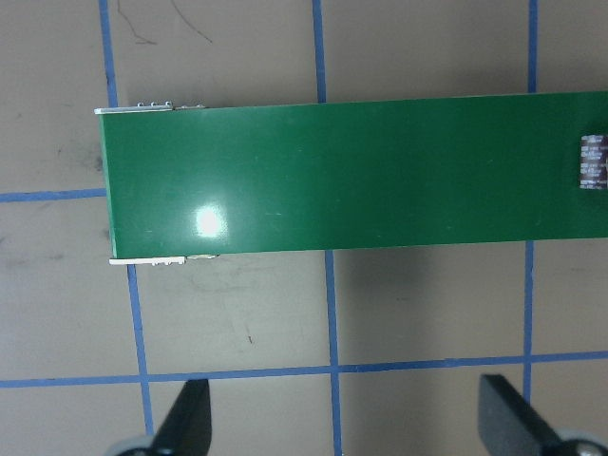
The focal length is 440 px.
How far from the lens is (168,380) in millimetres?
552

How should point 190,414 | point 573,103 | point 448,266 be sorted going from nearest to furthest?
1. point 190,414
2. point 573,103
3. point 448,266

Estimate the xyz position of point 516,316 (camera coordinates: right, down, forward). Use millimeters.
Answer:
(254, 110, 537)

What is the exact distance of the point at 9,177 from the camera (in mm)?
521

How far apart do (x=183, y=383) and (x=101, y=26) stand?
17.15 inches

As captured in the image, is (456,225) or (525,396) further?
(525,396)

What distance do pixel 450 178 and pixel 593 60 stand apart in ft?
0.76

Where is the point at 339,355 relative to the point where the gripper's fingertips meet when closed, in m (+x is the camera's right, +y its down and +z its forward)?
(0.027, 0.101, 0.385)

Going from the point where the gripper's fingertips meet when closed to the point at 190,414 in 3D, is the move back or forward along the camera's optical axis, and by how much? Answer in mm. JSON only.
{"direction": "back", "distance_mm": 38}

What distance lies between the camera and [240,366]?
1.798ft

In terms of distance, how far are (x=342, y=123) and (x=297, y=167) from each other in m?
0.06

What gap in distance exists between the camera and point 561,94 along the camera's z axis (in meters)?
0.44

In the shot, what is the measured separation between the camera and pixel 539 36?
1.621 feet

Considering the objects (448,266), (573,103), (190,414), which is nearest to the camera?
(190,414)

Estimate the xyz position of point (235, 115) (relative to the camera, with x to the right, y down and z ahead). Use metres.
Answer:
(-0.074, -0.113, 0.444)

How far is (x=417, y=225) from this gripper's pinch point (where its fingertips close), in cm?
31.6

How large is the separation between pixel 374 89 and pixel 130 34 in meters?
0.28

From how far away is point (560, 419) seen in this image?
554 mm

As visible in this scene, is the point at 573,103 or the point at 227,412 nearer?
the point at 573,103

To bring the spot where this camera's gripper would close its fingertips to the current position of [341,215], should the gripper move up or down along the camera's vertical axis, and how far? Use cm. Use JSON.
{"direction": "up", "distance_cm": 7.1}

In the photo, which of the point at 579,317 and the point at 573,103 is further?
the point at 579,317

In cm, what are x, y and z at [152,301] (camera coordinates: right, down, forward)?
(-19.1, 9.1, 53.9)

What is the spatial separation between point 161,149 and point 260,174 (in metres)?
0.10

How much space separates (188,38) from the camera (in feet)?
1.63

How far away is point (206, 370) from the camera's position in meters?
0.55

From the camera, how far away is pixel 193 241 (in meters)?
0.46
